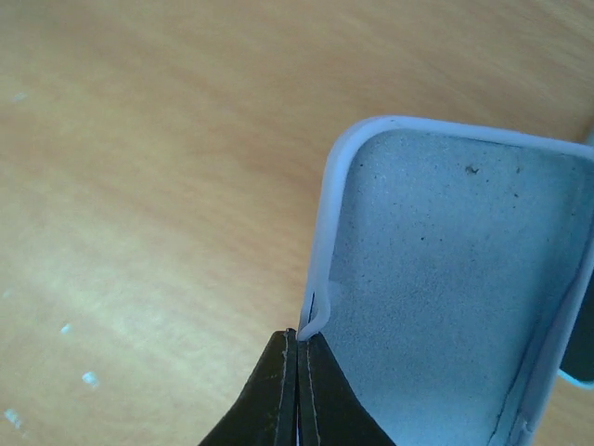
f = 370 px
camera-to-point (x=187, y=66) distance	18.2 cm.
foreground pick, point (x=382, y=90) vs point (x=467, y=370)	Point (x=467, y=370).
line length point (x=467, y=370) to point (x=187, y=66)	17.6 cm.
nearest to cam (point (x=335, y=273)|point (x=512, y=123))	Point (x=335, y=273).
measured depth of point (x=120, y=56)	18.0 cm.
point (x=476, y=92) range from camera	18.7 cm.
